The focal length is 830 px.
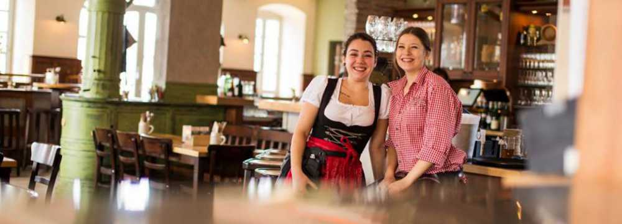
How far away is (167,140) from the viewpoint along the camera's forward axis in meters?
6.52

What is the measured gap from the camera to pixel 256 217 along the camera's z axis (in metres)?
0.61

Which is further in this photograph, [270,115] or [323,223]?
[270,115]

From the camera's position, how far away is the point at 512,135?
165 inches

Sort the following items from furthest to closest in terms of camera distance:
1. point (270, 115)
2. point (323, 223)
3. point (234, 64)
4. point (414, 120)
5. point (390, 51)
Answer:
point (234, 64), point (270, 115), point (390, 51), point (414, 120), point (323, 223)

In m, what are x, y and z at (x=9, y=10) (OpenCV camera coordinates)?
(-6.41, -2.16, 17.62)

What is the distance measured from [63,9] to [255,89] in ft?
14.8

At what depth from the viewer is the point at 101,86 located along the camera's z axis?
338 inches

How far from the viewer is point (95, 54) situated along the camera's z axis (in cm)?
858

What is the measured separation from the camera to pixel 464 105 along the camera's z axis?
10.1 m

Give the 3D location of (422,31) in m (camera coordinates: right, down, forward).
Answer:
(0.44, -0.32, 3.28)

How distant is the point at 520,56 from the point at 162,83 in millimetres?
4725

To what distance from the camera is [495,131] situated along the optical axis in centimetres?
884

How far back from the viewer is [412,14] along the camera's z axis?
13055 millimetres

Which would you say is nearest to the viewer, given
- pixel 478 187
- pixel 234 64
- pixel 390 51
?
pixel 478 187

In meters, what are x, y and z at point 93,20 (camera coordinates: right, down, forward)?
(-2.25, -0.95, 8.57)

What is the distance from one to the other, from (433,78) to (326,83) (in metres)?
0.42

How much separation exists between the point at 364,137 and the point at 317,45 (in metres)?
18.2

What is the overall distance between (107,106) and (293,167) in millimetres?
5604

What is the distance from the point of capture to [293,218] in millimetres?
627

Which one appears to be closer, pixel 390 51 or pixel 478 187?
pixel 478 187

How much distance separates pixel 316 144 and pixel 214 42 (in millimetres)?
6172

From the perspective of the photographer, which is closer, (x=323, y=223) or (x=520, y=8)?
(x=323, y=223)
